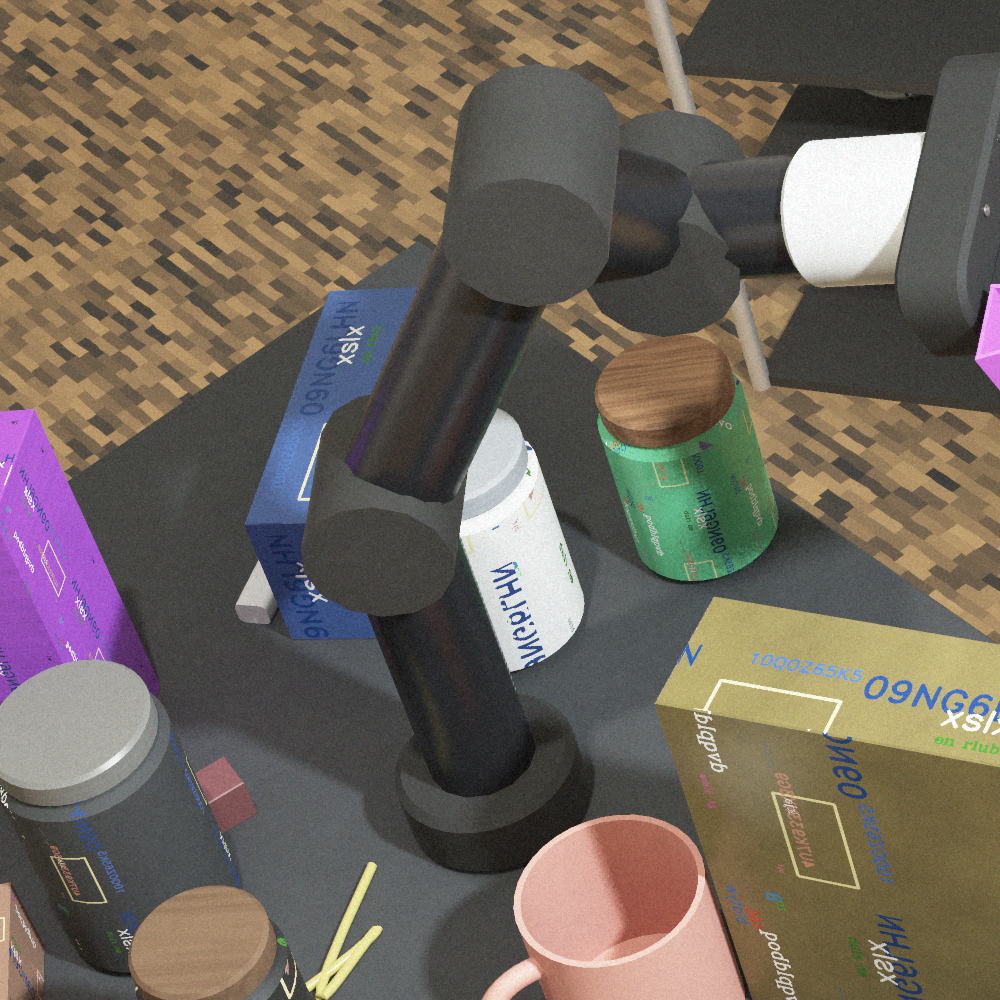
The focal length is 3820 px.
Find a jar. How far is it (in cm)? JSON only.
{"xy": [685, 458], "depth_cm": 179.5}
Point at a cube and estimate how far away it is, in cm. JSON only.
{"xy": [225, 794], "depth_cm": 180.5}
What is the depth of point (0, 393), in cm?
331.5
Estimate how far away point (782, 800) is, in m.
1.544
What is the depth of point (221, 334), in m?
3.296
